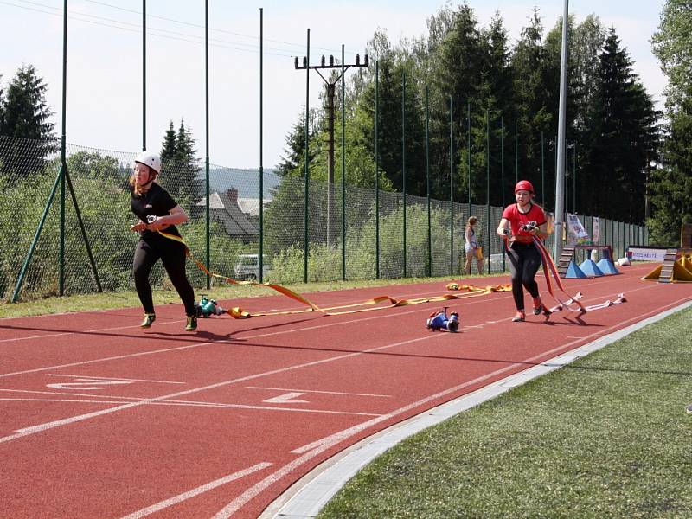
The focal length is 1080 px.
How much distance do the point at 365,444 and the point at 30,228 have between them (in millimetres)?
13263

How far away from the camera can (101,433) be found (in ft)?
22.1

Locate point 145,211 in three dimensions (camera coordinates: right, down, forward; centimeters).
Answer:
(-234, -56, 1261)

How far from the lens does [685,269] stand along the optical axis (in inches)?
1147

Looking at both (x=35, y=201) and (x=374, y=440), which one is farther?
(x=35, y=201)

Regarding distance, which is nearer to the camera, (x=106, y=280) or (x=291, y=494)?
(x=291, y=494)

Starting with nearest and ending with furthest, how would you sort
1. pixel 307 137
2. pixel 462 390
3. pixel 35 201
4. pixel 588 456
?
pixel 588 456 → pixel 462 390 → pixel 35 201 → pixel 307 137

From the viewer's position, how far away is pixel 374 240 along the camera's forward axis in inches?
1238

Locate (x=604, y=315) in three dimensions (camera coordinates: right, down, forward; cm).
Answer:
(410, 89, 1712)

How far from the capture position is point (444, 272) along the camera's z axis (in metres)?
36.9

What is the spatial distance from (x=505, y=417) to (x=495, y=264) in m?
36.4

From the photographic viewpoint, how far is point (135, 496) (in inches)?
205

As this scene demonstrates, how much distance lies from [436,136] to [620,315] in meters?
58.9

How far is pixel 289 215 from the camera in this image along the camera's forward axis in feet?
88.2

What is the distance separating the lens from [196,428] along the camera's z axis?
22.9 ft

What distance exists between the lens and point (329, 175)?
1526 inches

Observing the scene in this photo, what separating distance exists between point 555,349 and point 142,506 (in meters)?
7.76

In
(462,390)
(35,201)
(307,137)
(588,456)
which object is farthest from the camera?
(307,137)

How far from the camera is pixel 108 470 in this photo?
5.71 m

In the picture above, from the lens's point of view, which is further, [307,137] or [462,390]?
[307,137]

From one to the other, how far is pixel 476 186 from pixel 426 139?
101 feet

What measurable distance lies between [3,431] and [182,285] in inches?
248

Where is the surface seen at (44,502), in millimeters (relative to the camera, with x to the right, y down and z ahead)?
(-1412, 1137, 5055)
